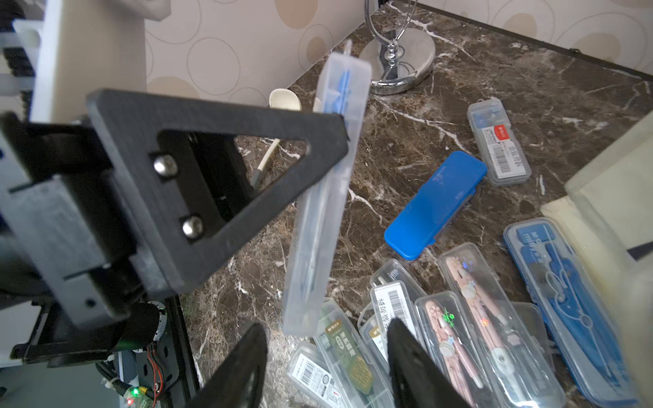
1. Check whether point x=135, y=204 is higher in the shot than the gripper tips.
Yes
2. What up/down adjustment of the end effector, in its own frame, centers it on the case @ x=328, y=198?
Up by 4.5 cm
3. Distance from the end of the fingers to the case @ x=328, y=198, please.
Roughly 5.3 cm
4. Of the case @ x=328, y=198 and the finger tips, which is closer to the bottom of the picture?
The finger tips
